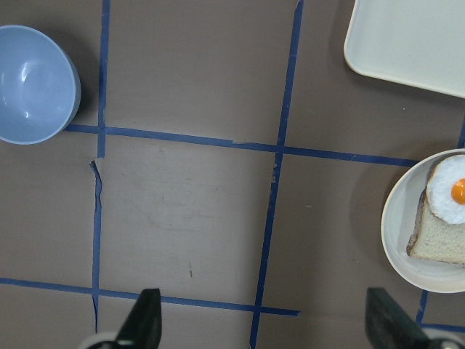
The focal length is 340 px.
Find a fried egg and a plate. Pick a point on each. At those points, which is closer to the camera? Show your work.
Fried egg: at (446, 182), depth ≈ 43.1 cm
Plate: at (434, 276), depth ≈ 47.5 cm
Comparison: 43.1 < 47.5
Closer to the camera: fried egg
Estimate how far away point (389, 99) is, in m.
0.44
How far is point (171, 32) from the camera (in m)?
0.43
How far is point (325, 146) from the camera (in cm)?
45.3
